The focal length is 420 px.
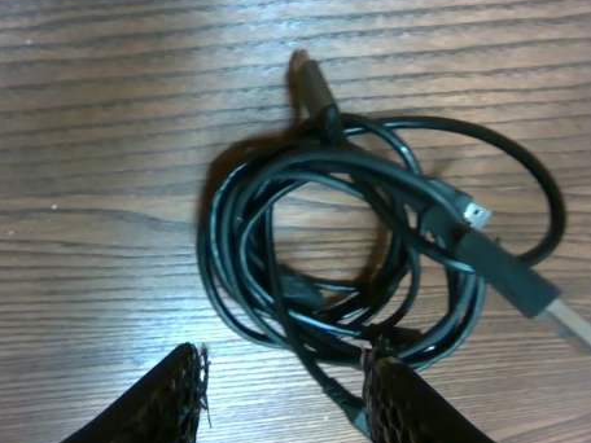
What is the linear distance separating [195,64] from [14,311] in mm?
125

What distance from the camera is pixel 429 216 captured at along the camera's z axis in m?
0.118

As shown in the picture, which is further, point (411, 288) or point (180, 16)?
point (411, 288)

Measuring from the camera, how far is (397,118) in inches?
6.81

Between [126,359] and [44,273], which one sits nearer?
[44,273]

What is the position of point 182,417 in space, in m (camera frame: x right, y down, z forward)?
(-0.022, 0.038, 0.082)

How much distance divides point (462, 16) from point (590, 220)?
13.4 cm

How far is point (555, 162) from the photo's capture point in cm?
20.4

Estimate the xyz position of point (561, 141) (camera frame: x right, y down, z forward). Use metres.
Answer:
(0.126, -0.038, 0.200)

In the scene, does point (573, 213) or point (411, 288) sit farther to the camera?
point (573, 213)

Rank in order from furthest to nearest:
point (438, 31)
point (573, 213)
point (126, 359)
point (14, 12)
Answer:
point (573, 213) > point (126, 359) > point (438, 31) > point (14, 12)

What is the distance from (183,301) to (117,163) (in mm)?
66

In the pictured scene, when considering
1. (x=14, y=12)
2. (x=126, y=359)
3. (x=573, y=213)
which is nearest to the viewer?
(x=14, y=12)

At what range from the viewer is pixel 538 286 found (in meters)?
0.096

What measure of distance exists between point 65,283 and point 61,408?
67mm

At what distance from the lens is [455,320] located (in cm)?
14.5

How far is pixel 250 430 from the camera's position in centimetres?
22.6

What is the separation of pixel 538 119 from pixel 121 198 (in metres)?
0.186

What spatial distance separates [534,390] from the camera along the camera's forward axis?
0.267 m

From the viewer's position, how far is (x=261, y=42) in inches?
6.05

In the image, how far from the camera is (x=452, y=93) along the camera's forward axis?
17.8 cm

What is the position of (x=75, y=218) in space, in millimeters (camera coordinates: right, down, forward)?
(-86, -1, 163)

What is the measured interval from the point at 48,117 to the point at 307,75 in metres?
0.093
